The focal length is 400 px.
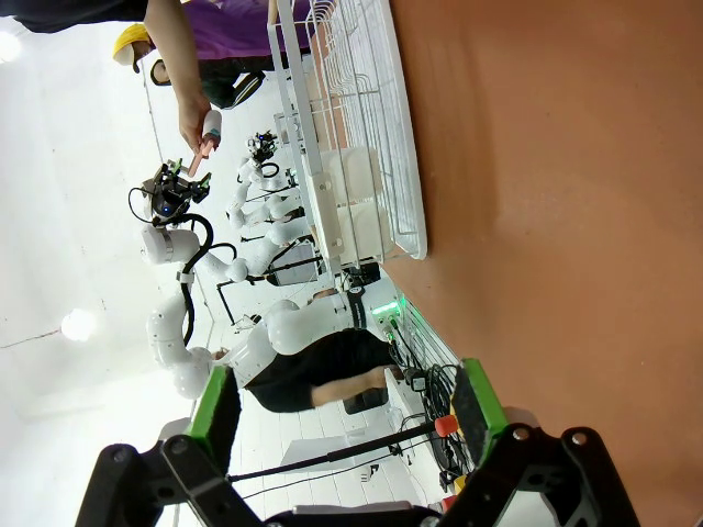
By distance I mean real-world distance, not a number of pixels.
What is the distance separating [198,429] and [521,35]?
0.309 meters

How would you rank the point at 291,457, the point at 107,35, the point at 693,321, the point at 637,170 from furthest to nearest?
the point at 107,35 → the point at 291,457 → the point at 637,170 → the point at 693,321

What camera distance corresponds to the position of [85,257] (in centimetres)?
369.5

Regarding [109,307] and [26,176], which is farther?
[109,307]

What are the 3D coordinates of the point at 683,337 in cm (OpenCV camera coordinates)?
(18.6, 3.7, 16.5)

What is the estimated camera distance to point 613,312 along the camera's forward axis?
0.226 m

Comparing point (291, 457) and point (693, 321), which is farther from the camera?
point (291, 457)

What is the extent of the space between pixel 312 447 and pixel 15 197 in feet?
13.633

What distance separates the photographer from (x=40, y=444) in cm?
293.8

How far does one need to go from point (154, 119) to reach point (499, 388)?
399.9 centimetres

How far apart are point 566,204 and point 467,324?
0.270 meters

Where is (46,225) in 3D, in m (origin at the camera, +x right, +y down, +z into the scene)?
(-3.353, -0.502, 3.429)

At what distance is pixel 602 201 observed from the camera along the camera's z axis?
215 mm

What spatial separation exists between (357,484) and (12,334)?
452.2 centimetres

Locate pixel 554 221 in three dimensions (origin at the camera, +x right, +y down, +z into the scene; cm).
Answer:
(15.3, -3.8, 27.3)

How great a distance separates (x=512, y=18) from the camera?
0.776 feet

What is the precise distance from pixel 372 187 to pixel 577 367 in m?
0.335

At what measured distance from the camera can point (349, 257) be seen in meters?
0.532

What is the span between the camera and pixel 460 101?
360mm

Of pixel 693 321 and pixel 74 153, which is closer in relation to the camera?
pixel 693 321

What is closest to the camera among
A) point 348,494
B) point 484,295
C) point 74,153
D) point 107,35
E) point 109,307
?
point 484,295

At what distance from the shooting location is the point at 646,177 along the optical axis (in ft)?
0.567

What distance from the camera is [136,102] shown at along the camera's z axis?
3.289 metres
